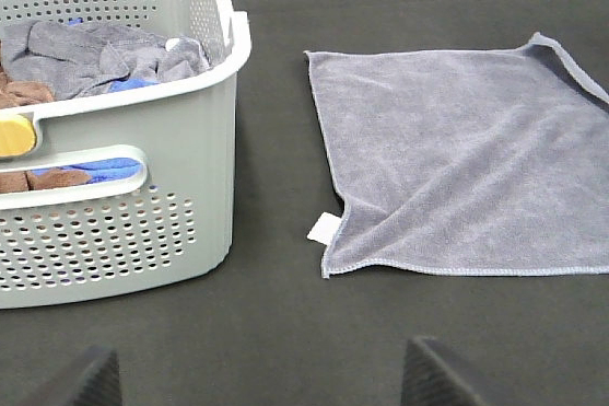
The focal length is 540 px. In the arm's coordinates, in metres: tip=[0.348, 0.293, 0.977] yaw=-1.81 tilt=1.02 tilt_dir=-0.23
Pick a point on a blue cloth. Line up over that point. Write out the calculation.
Blue cloth: at (119, 169)
Where the gripper would land: below the picture
Gap right in the picture ≈ -0.101 m
Gap up in the picture ≈ 0.235 m
Picture right, in the arm's axes = (cos(yaw), sin(yaw)) = (cos(-1.81), sin(-1.81)) = (-0.237, -0.972)
Picture up, in the arm's axes = (-sin(yaw), cos(yaw)) = (0.972, -0.237)
Move = gap right × picture right + gap up × picture up = -0.101 × (-0.237, -0.972) + 0.235 × (0.972, -0.237) = (0.252, 0.042) m
New position = tip + move = (0.348, 0.293) + (0.252, 0.042) = (0.600, 0.335) m
Length of the move = √(0.252² + 0.042²) = 0.255 m
Lined up already (within 0.02 m)? 0.255 ≥ 0.02, so no
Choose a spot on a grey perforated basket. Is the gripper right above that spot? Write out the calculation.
Grey perforated basket: at (153, 229)
Where the gripper would land: below the picture
Gap right in the picture ≈ -0.071 m
Gap up in the picture ≈ 0.185 m
Picture right, in the arm's axes = (cos(yaw), sin(yaw)) = (cos(-1.81), sin(-1.81)) = (-0.237, -0.972)
Picture up, in the arm's axes = (-sin(yaw), cos(yaw)) = (0.972, -0.237)
Move = gap right × picture right + gap up × picture up = -0.071 × (-0.237, -0.972) + 0.185 × (0.972, -0.237) = (0.197, 0.025) m
New position = tip + move = (0.348, 0.293) + (0.197, 0.025) = (0.545, 0.318) m
Length of the move = √(0.197² + 0.025²) = 0.199 m
Lined up (within 0.02 m)? 0.199 ≥ 0.02, so no
